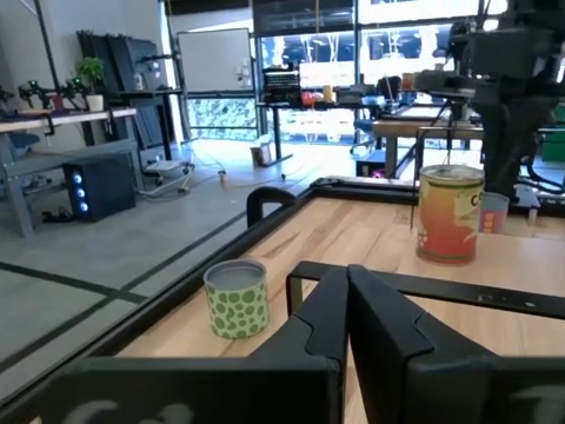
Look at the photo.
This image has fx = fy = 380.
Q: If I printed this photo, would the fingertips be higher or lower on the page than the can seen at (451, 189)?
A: Lower.
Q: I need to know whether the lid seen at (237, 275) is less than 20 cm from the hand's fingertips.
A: Nope.
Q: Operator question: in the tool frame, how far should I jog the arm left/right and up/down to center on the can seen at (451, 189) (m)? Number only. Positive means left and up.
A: -0.138, -0.055
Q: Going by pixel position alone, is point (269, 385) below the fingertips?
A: Yep.
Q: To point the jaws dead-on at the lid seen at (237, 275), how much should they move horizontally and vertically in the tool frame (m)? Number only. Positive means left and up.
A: 0.087, -0.139
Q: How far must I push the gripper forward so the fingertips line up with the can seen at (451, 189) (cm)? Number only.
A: 29.1
